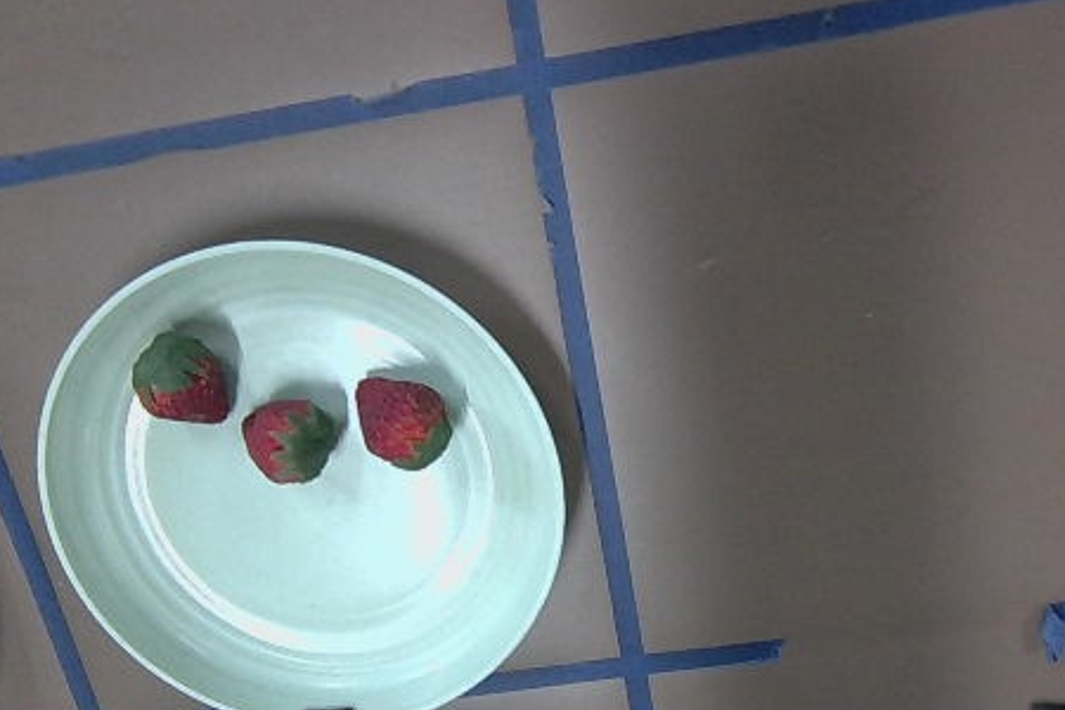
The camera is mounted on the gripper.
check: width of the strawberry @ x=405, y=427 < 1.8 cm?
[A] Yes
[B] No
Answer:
[B]
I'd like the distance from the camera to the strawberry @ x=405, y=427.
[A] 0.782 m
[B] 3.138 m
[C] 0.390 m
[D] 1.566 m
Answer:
[C]
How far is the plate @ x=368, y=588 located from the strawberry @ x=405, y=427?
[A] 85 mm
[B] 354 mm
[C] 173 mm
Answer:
[A]
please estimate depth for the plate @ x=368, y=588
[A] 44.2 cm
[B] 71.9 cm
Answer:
[A]
